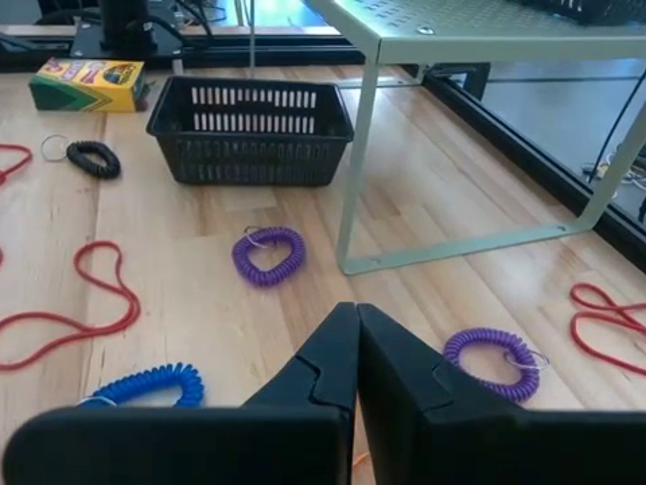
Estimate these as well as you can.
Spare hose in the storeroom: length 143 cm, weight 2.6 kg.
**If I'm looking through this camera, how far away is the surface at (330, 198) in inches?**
14.4 in

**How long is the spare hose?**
143 cm

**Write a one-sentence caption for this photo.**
A robot gripper hovers over a wooden table scattered with colorful coils, cords and a basket.

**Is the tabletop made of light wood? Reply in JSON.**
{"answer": "yes"}

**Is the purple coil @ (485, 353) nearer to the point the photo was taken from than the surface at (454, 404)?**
no

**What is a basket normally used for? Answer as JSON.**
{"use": "holding and storing small items"}

